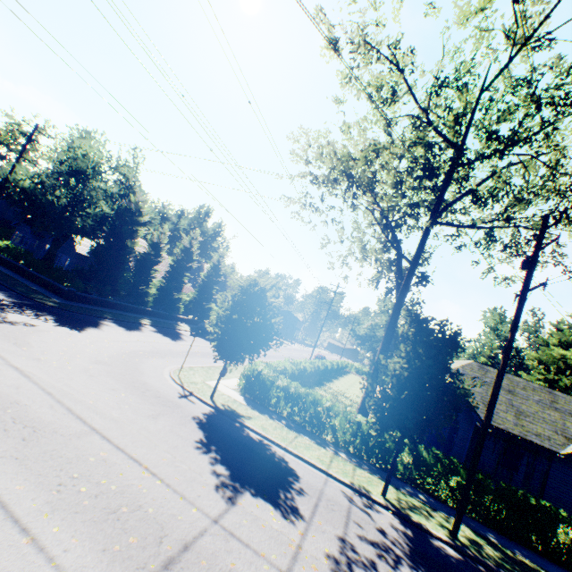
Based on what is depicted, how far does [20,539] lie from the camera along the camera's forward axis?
4398 mm

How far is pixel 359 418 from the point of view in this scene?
45.5 ft

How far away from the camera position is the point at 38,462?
235 inches

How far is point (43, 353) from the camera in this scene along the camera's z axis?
11164mm

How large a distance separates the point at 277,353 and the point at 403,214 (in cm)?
2805

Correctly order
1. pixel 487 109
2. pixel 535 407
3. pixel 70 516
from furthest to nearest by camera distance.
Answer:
pixel 535 407 > pixel 487 109 > pixel 70 516

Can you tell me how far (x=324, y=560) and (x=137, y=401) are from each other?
7.64m

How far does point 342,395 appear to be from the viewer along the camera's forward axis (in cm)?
2923

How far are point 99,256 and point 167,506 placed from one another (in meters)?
24.1

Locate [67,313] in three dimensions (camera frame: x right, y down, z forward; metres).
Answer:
(-14.04, 1.75, 18.38)

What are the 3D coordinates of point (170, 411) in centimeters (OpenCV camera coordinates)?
(-431, 467, 1064)

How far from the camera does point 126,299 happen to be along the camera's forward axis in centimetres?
2881

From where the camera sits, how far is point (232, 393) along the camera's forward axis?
1534cm

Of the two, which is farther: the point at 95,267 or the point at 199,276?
the point at 199,276

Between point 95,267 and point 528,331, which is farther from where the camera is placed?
point 528,331

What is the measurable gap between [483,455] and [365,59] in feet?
84.2

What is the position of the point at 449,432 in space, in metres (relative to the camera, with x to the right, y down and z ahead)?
(11.45, 10.26, 20.08)

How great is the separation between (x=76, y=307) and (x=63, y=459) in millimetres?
17811

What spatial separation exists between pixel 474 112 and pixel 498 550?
17.3 meters

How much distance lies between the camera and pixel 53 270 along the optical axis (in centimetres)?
2381

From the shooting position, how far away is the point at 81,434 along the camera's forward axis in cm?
739

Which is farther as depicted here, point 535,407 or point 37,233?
point 37,233

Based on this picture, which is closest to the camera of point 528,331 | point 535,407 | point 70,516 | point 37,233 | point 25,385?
point 70,516
